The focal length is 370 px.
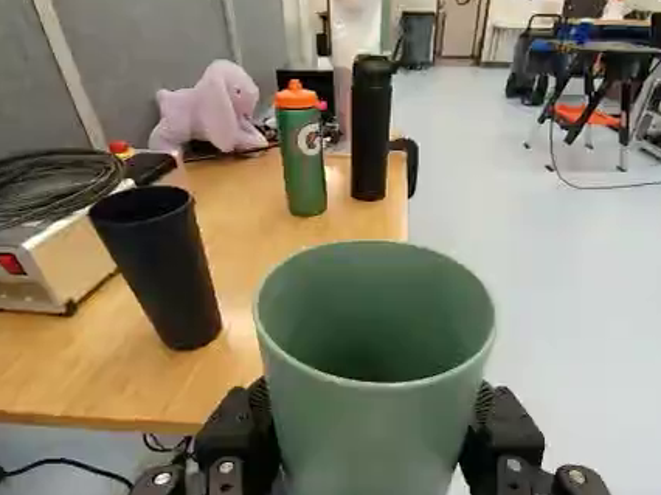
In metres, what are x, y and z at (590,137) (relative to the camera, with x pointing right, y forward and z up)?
(2.447, 3.417, 1.040)

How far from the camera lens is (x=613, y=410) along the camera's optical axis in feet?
3.289

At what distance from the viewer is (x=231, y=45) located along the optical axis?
1520 millimetres

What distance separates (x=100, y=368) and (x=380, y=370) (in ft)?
1.265

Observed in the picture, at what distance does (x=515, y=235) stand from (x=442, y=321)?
2.122 m

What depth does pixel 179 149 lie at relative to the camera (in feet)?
3.335

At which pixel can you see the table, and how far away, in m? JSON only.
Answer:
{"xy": [50, 382], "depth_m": 0.413}

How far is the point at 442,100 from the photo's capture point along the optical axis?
5.266 metres

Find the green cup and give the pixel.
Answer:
(373, 477)

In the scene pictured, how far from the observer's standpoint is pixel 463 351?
0.135 meters

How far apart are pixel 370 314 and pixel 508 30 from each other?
9.001 m

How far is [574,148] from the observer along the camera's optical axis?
3.306 m

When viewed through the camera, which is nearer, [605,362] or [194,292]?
[194,292]

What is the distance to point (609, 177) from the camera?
2686 mm

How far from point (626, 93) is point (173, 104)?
10.390ft

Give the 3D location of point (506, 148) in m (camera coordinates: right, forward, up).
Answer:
(1.613, 3.396, 0.902)

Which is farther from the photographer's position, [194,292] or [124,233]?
[194,292]

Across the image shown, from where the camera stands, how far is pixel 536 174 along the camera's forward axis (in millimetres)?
2803

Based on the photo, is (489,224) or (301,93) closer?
(301,93)
